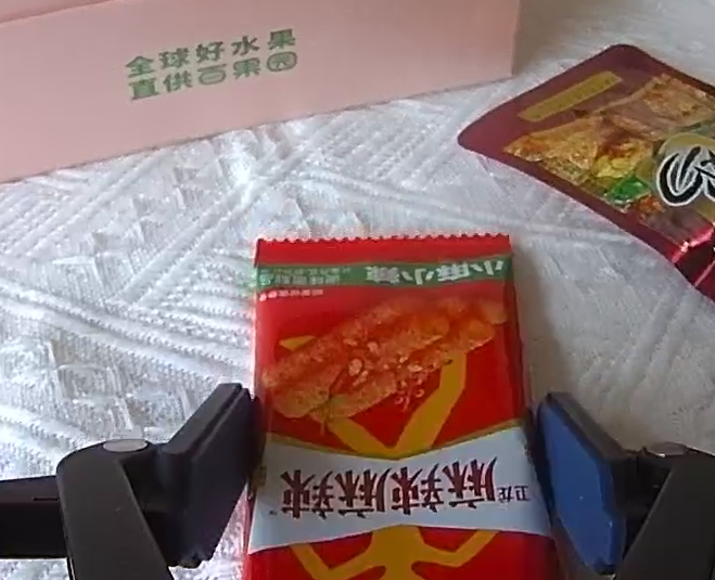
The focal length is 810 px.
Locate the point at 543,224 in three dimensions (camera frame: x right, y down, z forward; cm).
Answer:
(4.9, -1.7, 21.2)

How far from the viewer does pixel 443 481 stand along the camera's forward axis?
5.34 inches

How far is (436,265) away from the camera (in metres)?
0.17

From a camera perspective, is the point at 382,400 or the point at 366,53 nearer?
the point at 382,400

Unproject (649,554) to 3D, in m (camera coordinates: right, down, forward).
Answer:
(0.030, 0.028, 0.078)

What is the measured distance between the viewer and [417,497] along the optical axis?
0.13 m

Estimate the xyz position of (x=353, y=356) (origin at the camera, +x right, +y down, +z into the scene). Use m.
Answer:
(-0.001, 0.013, 0.156)

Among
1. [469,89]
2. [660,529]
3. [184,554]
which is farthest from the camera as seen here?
[469,89]

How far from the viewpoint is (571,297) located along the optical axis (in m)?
0.19

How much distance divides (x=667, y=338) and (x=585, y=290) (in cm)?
2.4

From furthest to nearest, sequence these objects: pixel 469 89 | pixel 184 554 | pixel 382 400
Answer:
1. pixel 469 89
2. pixel 382 400
3. pixel 184 554

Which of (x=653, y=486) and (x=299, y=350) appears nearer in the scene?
(x=653, y=486)

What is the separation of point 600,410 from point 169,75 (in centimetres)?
14.2

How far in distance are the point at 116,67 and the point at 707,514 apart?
182 mm

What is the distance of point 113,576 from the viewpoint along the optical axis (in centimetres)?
7.4

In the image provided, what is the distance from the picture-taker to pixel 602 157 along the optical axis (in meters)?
0.21

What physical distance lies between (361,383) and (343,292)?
0.02 meters

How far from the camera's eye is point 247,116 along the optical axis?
9.20 inches

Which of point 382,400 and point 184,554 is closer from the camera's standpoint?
point 184,554

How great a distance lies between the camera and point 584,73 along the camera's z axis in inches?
9.85

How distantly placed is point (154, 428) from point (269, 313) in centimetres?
3.5

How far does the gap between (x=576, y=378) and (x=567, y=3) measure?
187mm

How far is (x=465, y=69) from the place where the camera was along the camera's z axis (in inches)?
9.83
